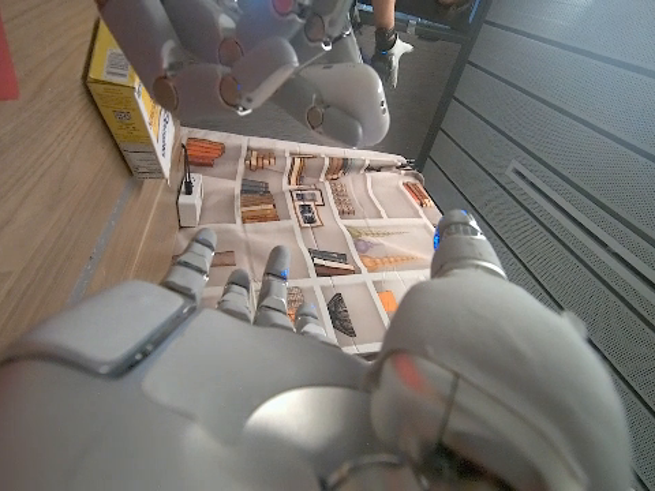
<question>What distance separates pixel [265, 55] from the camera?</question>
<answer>4.5 in or so.</answer>
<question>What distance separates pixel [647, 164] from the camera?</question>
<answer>43.5 in or so.</answer>
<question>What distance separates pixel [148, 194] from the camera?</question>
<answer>20.7 in or so.</answer>
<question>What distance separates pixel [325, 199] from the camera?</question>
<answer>38.4 in or so.</answer>
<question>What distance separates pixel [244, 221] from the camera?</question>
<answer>33.1 in or so.</answer>
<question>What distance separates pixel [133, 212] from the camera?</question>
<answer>17.8 in or so.</answer>
